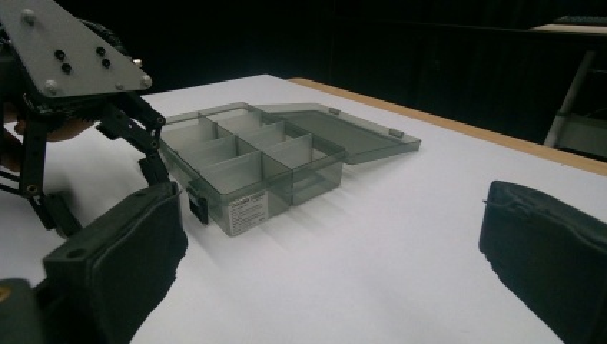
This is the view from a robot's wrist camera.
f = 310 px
Q: Find out if the box at column 265, row 165 is farther than 18 in from the camera
Reply YES or NO.
A: NO
Q: Along the viewing direction, how far away is the surface at column 109, row 62?
A: roughly 8.1 in
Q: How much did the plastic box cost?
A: Can't tell from the photo.
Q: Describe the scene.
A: An open, translucent grey plastic box with compartments sits on a white tabletop. Dark gripper fingers reach in from both lower corners, and another mechanical gripper is at the left with part of a hand behind it. The background is mostly black.
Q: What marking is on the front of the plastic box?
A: It has a white label with small dark printed text.
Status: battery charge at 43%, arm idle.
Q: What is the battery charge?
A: The battery charge is 43%.
Q: Next, the distance between the box at column 265, row 165 and the surface at column 563, row 328.
A: roughly 9.6 in
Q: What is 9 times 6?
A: 54.
